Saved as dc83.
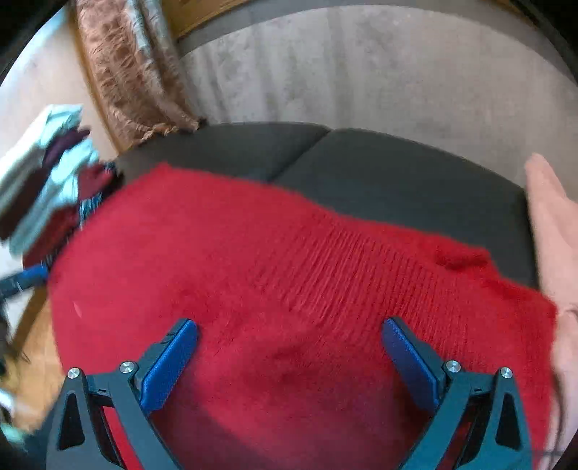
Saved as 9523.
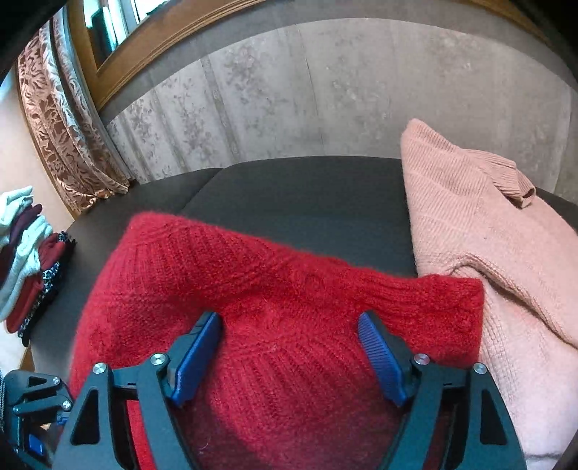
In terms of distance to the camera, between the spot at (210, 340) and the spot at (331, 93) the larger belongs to the spot at (331, 93).
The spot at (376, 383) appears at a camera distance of eight centimetres.
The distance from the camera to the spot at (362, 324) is eleven centimetres.
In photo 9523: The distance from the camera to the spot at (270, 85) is thirty-three centimetres.
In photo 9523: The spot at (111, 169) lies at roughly fifty-one centimetres from the camera.
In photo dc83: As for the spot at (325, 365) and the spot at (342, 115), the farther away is the spot at (342, 115).
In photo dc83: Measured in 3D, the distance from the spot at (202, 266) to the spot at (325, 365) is eleven centimetres.
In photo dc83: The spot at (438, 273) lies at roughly twelve centimetres from the camera.
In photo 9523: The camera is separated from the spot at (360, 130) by thirty-five centimetres.
